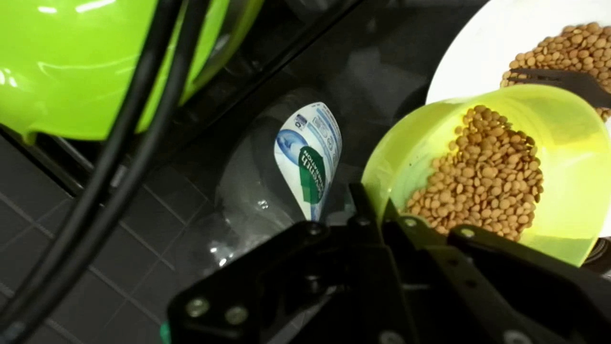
Q1. How far away does the dark fork sit from the point where this was shot (inches)? No need to be exact. Write "absent" for anything that's not in the picture.
A1. 9

Q2. What's the camera's distance to the surface at [509, 186] (inches)? No need to be exact.
A2. 8

Q3. Could you work out the distance between the surface at [13, 43] and the small yellow bowl located at [571, 157] (inches)? No need to be exact. Write "absent" for anything that's not in the picture.
A3. 11

